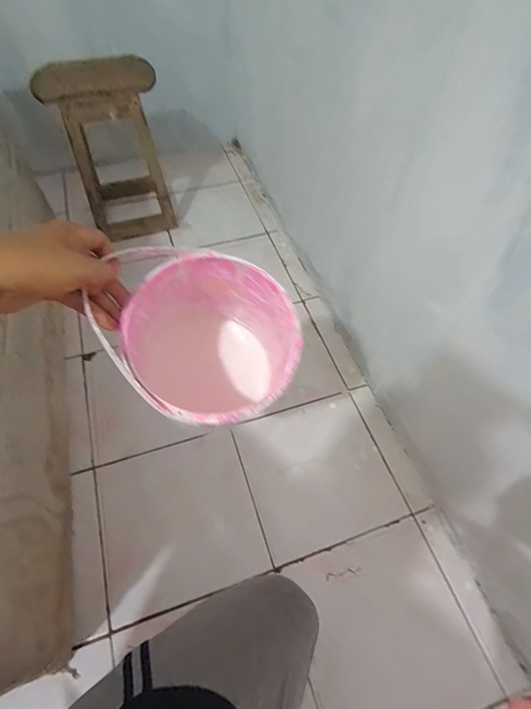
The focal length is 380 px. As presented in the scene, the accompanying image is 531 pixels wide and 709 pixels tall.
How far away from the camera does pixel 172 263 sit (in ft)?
1.33

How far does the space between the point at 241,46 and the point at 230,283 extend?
4.361 feet

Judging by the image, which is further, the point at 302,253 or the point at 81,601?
the point at 302,253

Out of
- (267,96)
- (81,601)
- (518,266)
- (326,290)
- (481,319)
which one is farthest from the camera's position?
(267,96)

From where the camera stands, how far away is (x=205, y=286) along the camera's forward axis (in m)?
0.48

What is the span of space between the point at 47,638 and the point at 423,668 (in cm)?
58.9

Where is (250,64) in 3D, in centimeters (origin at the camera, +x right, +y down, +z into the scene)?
(-5.4, -104.1, 138.2)

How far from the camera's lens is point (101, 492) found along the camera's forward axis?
800mm

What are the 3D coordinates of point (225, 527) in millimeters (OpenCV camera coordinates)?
(-80, 344, 767)

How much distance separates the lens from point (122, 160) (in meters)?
1.31

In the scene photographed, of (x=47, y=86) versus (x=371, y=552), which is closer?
(x=371, y=552)

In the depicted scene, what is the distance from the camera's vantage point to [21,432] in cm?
63.8

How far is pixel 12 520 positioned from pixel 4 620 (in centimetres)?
11.8

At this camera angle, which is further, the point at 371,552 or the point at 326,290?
the point at 326,290

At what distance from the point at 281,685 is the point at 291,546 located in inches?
11.92

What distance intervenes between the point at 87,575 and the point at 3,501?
0.919 ft

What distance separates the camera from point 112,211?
132.3 cm

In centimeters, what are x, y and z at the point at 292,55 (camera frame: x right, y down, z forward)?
(9.8, -107.4, 138.3)

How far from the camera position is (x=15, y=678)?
0.48 meters

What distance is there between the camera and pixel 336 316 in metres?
1.04

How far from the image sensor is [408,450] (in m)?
0.86

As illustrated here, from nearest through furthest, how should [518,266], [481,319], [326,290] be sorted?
[518,266], [481,319], [326,290]

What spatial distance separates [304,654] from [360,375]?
611mm
